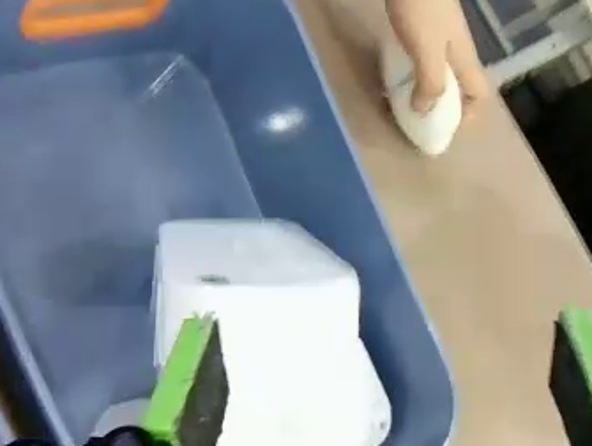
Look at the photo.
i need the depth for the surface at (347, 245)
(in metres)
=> 0.352m from the camera.
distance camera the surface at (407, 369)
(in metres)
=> I'd say 0.335m.
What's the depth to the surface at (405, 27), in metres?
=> Roughly 0.438m from the viewpoint.
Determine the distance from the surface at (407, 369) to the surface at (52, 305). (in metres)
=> I'd say 0.187m.
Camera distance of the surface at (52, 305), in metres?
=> Looks like 0.305m.
